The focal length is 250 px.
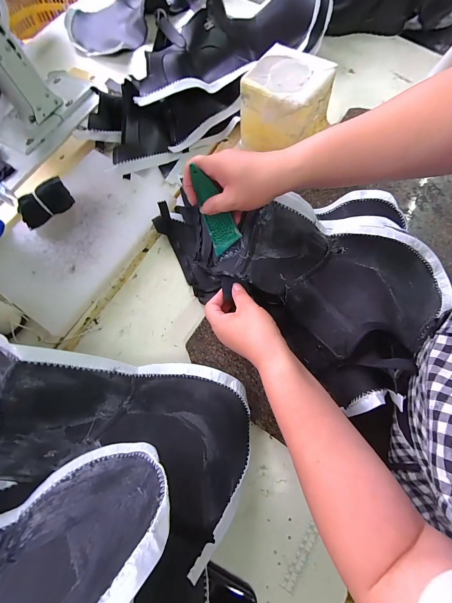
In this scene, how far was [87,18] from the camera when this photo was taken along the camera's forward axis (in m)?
0.609

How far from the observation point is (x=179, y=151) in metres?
0.481

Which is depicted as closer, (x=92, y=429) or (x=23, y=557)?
(x=23, y=557)

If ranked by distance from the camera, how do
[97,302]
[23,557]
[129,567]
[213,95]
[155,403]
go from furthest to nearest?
[213,95]
[97,302]
[155,403]
[23,557]
[129,567]

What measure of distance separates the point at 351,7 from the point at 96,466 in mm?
960

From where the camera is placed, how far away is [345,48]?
0.576 m

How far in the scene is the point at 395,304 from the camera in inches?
14.39

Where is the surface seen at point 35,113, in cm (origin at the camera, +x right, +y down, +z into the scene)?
(-36.8, -36.4, 48.4)

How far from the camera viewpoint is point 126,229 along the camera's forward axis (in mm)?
431

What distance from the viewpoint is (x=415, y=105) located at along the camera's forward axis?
0.714 feet

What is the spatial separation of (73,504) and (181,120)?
627 mm

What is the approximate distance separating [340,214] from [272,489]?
1.432 feet

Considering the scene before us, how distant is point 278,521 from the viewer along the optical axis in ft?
1.142

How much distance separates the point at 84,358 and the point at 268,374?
8.80 inches

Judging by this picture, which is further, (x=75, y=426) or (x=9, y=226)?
(x=9, y=226)

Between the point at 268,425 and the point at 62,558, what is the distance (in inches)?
9.94

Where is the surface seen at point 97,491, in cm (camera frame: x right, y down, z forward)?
(-12.1, 17.9, 23.6)

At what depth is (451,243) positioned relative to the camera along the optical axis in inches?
17.36

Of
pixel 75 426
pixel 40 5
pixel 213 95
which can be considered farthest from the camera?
pixel 40 5

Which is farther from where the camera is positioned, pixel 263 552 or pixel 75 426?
pixel 263 552

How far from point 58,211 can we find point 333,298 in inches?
18.28

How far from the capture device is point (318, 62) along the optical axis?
1.264 ft

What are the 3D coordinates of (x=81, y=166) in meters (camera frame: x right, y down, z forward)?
(-0.271, -0.253, 0.471)
